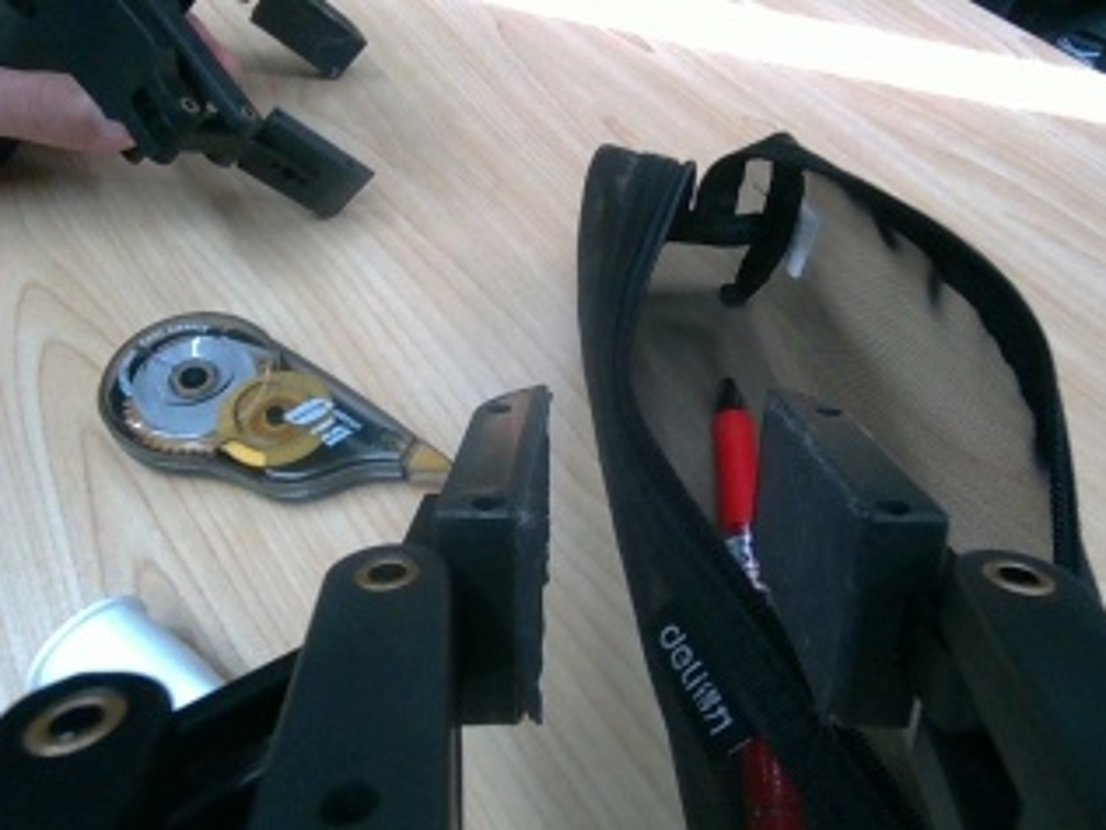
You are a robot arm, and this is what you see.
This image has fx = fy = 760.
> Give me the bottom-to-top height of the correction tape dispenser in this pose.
1.7cm.
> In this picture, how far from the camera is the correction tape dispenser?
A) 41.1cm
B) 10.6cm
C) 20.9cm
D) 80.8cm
C
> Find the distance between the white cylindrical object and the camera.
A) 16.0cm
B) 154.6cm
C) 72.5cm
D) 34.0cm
A
